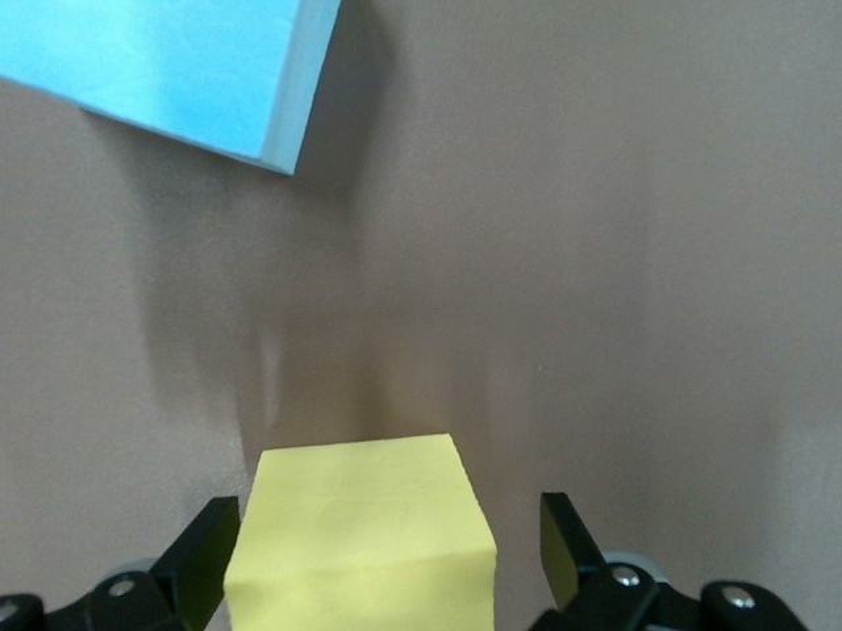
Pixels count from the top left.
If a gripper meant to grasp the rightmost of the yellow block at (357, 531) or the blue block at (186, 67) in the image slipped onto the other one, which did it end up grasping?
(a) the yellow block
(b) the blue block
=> (b)
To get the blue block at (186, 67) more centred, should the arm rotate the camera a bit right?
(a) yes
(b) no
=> (b)
